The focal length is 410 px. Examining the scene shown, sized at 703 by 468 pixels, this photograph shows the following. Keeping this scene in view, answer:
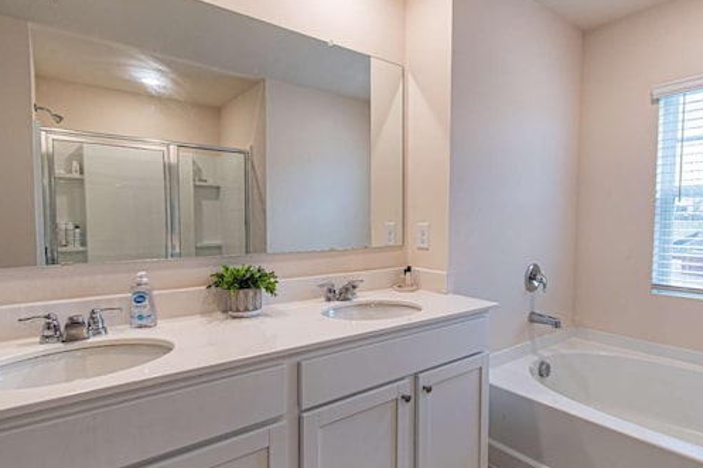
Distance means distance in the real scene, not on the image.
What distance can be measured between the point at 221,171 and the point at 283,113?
388 millimetres

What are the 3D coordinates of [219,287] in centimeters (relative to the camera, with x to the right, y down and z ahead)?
(-47, 20, 153)

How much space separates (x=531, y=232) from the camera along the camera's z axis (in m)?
2.30

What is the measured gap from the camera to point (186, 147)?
1.56 meters

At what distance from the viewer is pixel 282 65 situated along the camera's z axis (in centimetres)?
180

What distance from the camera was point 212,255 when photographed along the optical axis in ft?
5.33

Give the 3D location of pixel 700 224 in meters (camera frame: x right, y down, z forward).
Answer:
(1.92, -0.05, 2.06)

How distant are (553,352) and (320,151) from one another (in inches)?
70.5

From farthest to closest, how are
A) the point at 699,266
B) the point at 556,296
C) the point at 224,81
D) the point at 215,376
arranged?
the point at 556,296, the point at 699,266, the point at 224,81, the point at 215,376

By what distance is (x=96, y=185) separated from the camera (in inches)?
55.6

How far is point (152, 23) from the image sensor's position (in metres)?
1.51

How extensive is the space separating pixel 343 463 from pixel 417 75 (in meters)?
1.77

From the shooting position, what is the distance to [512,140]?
2.17 m

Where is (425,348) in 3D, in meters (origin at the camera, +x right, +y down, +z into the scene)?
(0.28, 0.42, 1.46)

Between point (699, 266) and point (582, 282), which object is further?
point (582, 282)

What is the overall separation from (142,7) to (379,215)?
1242mm

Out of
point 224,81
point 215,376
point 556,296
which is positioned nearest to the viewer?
point 215,376

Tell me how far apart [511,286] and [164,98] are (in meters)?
1.87

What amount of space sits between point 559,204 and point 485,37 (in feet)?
3.69

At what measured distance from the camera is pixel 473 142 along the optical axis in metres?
1.99

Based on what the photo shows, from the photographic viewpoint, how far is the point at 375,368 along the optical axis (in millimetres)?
1333

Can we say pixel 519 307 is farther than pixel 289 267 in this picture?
Yes

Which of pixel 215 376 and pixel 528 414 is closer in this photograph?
pixel 215 376
